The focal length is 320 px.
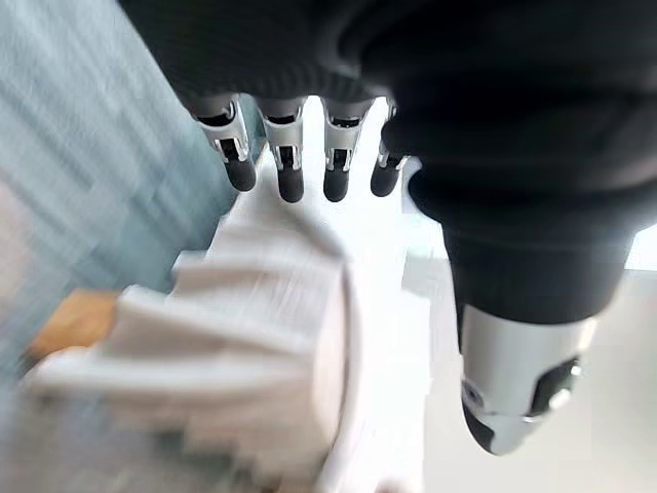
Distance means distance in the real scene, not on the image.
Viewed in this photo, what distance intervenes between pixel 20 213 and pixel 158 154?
1.084 ft

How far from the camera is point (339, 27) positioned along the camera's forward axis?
6.4 centimetres

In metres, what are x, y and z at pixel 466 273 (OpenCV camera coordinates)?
(0.032, 0.002, 0.077)

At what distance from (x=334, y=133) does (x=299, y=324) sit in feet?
1.327

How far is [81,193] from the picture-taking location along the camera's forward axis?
0.614 metres

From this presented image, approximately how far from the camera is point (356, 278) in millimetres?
557

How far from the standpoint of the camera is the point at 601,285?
0.218ft

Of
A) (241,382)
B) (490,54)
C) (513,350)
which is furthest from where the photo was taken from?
(241,382)

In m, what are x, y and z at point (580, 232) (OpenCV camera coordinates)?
(0.047, -0.006, 0.061)

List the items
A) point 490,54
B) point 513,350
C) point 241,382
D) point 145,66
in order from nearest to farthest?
point 490,54, point 513,350, point 241,382, point 145,66

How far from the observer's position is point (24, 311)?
53.7 centimetres

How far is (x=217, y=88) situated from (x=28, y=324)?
27.06 inches

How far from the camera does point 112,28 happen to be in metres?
0.640

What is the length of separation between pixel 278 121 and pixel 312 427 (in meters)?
0.538

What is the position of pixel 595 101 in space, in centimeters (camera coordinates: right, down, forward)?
(4.3, -2.7, 5.3)

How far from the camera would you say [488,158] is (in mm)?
62

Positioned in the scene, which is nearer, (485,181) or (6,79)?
(485,181)

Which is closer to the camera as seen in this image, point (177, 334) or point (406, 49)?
point (406, 49)

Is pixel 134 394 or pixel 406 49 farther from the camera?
pixel 134 394

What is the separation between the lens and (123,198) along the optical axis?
2.300 ft

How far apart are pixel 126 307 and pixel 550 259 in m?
0.566

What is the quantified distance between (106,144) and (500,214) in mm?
801

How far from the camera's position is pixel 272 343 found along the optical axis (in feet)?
1.578
